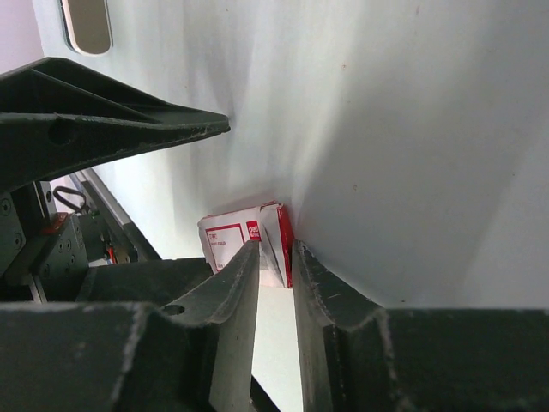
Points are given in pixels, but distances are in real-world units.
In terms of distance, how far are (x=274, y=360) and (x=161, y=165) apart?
162 mm

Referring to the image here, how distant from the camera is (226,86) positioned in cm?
16.3

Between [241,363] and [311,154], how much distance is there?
0.259 feet

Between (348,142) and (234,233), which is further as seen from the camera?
(234,233)

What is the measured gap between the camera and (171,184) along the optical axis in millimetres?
252

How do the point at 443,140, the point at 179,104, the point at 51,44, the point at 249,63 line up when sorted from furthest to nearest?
the point at 51,44, the point at 179,104, the point at 249,63, the point at 443,140

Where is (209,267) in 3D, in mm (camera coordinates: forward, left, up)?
(204, 42, -36)

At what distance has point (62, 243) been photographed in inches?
5.99

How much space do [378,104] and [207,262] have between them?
142 millimetres

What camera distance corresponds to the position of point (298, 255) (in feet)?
0.40

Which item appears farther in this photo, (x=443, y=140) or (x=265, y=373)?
(x=265, y=373)

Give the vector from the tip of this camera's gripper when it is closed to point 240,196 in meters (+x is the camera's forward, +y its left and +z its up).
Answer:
(0.029, 0.019, 0.023)

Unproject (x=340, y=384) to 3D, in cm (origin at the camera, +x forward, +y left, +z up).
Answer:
(5.4, -1.0, -2.8)

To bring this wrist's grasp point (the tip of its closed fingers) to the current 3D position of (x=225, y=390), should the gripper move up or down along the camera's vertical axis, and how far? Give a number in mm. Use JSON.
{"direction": "down", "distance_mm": 21}

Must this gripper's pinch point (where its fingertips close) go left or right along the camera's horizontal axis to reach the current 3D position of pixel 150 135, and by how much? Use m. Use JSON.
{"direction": "left", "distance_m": 0.046}

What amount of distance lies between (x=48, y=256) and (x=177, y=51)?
0.13 metres

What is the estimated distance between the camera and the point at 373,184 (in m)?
0.11

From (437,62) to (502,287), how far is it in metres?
0.06

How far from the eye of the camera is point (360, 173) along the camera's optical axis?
0.12 metres

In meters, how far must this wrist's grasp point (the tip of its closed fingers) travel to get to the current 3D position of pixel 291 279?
0.02

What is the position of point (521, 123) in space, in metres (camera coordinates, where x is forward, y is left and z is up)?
(0.076, -0.055, 0.019)

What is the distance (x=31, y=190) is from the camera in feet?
0.46

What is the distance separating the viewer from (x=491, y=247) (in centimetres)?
8.8

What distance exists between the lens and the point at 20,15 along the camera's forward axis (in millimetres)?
508

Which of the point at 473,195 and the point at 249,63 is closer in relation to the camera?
the point at 473,195

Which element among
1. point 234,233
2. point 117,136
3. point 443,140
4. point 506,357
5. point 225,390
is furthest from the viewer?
point 234,233

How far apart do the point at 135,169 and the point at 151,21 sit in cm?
14.2
